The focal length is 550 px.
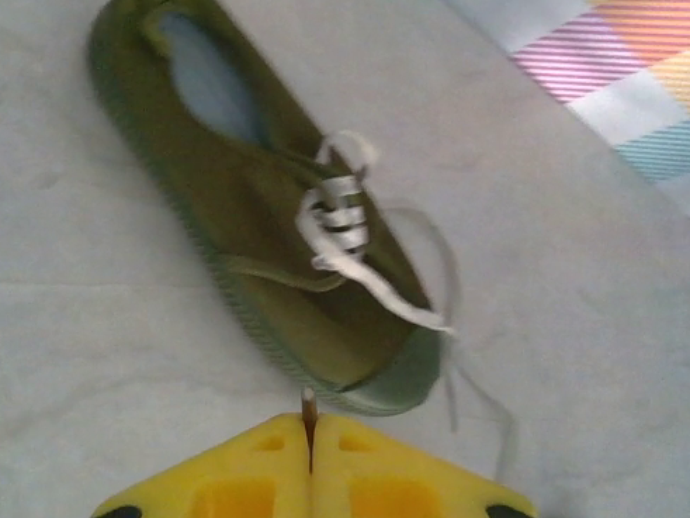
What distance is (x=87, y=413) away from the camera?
0.24 m

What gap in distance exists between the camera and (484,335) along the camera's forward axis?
1.355 feet

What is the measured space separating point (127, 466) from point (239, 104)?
0.580 feet

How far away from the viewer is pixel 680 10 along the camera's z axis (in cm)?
43.9

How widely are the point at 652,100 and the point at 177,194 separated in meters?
0.48

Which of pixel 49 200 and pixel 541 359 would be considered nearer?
pixel 49 200

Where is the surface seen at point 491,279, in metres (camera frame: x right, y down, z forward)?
(0.111, 0.015, 0.430)

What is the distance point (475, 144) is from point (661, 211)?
0.33 m

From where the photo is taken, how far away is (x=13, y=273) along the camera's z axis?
22.7 cm

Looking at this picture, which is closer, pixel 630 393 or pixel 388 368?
pixel 388 368

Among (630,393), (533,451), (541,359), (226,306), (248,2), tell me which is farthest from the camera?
(630,393)

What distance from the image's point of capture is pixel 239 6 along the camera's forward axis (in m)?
0.33

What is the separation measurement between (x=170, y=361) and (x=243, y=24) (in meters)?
0.20

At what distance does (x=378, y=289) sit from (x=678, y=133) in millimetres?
445

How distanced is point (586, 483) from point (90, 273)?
41.5 centimetres

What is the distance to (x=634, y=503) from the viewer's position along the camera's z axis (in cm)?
49.9

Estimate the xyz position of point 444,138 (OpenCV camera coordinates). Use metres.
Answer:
(0.076, -0.092, 0.426)

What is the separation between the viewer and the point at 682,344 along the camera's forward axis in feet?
2.02

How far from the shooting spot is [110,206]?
0.843 ft

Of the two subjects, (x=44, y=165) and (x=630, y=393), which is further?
(x=630, y=393)

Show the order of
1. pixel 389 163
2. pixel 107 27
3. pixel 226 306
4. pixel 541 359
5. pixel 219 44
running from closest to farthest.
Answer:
pixel 107 27
pixel 219 44
pixel 226 306
pixel 389 163
pixel 541 359

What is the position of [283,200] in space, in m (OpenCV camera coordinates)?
(-0.029, -0.027, 0.257)

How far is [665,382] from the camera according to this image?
57.7cm
